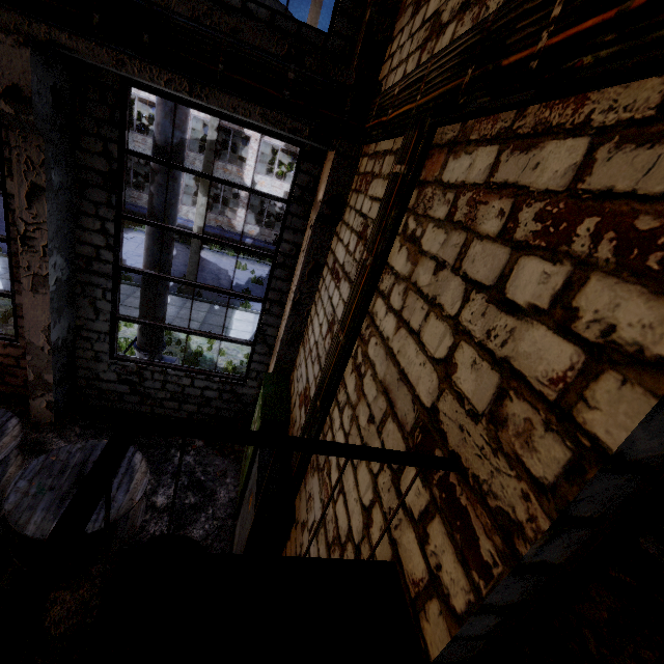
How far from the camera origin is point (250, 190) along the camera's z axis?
5.98 metres

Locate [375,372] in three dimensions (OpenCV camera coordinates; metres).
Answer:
(0.36, 0.34, 2.78)

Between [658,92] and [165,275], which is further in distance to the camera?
[165,275]

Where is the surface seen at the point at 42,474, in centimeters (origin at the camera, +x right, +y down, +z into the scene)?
(-394, 194, 451)

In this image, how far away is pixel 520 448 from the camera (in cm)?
128

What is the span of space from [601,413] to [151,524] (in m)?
6.94

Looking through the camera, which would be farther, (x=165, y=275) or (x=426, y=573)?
(x=165, y=275)

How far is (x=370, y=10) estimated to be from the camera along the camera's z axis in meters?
4.68

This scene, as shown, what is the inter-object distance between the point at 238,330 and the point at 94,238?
25.9ft

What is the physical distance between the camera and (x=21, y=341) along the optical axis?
6.62 m

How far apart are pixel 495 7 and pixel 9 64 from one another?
18.0 ft

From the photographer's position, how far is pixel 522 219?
1.54 meters

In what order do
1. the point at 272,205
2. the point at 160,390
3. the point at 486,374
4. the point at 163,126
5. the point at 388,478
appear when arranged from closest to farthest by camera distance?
1. the point at 486,374
2. the point at 388,478
3. the point at 163,126
4. the point at 160,390
5. the point at 272,205

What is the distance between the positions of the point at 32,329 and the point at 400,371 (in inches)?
261

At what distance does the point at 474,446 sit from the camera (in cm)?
151

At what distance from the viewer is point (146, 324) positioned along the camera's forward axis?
683 centimetres

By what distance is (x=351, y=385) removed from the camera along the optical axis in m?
3.27

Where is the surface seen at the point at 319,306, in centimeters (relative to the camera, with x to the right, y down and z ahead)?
(-22, -43, 564)

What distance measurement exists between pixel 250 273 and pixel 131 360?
554 inches

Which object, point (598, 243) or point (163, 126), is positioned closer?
point (598, 243)

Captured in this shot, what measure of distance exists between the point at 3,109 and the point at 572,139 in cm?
629

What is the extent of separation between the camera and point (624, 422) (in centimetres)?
97

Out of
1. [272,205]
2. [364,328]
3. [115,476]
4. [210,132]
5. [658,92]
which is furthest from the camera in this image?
[272,205]
